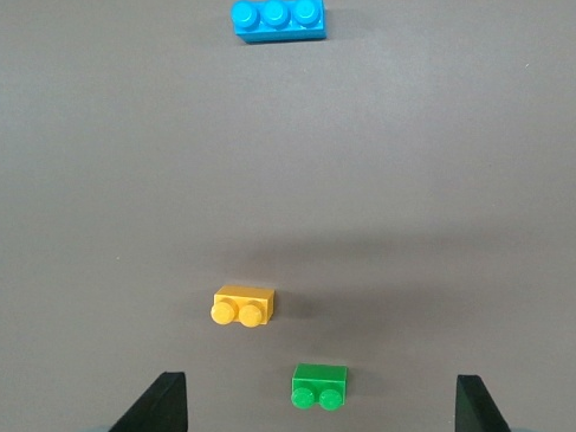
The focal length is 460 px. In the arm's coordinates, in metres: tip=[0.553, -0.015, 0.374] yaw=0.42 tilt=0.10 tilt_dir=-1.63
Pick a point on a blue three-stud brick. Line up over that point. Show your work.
Blue three-stud brick: at (273, 20)
Spot straight below the gripper: (358, 209)
Error right in the image ~ -0.081 m
Error up in the image ~ 0.201 m
Image right, in the arm's axes = (cos(yaw), sin(yaw)) = (cos(0.42), sin(0.42)) = (0.913, 0.408)
Image up, in the arm's axes = (-sin(yaw), cos(yaw)) = (-0.408, 0.913)
Move = error right * image right + error up * image up = -0.081 * (0.913, 0.408) + 0.201 * (-0.408, 0.913) = (-0.156, 0.150) m
New position = tip + move = (0.553, -0.015) + (-0.156, 0.150) = (0.397, 0.135) m
Distance to move = sqrt((-0.156)**2 + 0.150**2) = 0.216 m
Lined up before the move (within 0.02 m)? 0.216 >= 0.02, so no
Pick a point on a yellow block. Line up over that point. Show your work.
Yellow block: at (245, 304)
Spot straight below the gripper: (358, 209)
Error right in the image ~ -0.127 m
Error up in the image ~ -0.100 m
Image right, in the arm's axes = (cos(yaw), sin(yaw)) = (cos(0.42), sin(0.42)) = (0.913, 0.408)
Image up, in the arm's axes = (-sin(yaw), cos(yaw)) = (-0.408, 0.913)
Move = error right * image right + error up * image up = -0.127 * (0.913, 0.408) + (-0.100) * (-0.408, 0.913) = (-0.075, -0.143) m
New position = tip + move = (0.553, -0.015) + (-0.075, -0.143) = (0.478, -0.158) m
Distance to move = sqrt((-0.075)**2 + (-0.143)**2) = 0.161 m
Lined up before the move (within 0.02 m)? 0.161 >= 0.02, so no
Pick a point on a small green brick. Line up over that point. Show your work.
Small green brick: at (316, 384)
Spot straight below the gripper: (358, 209)
Error right in the image ~ -0.049 m
Error up in the image ~ -0.199 m
Image right, in the arm's axes = (cos(yaw), sin(yaw)) = (cos(0.42), sin(0.42)) = (0.913, 0.408)
Image up, in the arm's axes = (-sin(yaw), cos(yaw)) = (-0.408, 0.913)
Move = error right * image right + error up * image up = -0.049 * (0.913, 0.408) + (-0.199) * (-0.408, 0.913) = (0.036, -0.202) m
New position = tip + move = (0.553, -0.015) + (0.036, -0.202) = (0.589, -0.217) m
Distance to move = sqrt(0.036**2 + (-0.202)**2) = 0.205 m
Lined up before the move (within 0.02 m)? 0.205 >= 0.02, so no
